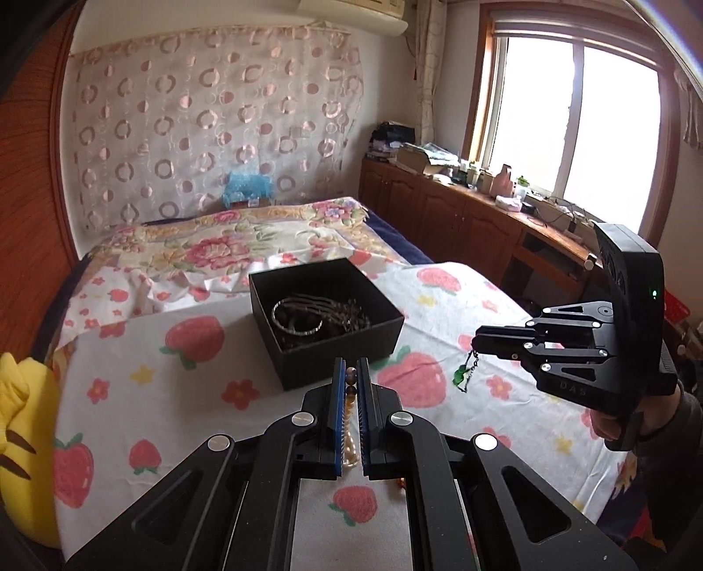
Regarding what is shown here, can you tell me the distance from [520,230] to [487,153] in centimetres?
97.6

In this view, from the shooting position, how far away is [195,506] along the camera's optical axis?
3.7cm

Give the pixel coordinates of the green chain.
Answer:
[466,371]

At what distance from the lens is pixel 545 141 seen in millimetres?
1222

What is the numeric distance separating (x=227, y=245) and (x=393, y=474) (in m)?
1.131

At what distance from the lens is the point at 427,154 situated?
1.528m

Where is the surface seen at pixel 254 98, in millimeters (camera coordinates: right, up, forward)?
(-687, 1421, 1436)

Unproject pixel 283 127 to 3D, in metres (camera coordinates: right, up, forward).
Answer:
(-0.503, 1.273, 1.677)

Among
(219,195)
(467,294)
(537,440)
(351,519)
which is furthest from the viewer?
(219,195)

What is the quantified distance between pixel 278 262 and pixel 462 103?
1.847 m

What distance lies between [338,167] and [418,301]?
2.000 metres

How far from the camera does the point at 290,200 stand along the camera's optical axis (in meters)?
2.001

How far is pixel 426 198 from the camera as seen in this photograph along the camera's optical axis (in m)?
1.650

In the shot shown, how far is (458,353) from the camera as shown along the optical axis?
308 mm

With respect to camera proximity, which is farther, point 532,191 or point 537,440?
point 532,191

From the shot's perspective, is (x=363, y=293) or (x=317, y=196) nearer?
(x=363, y=293)

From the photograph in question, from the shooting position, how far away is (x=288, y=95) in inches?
60.07

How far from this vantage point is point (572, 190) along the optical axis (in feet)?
3.780
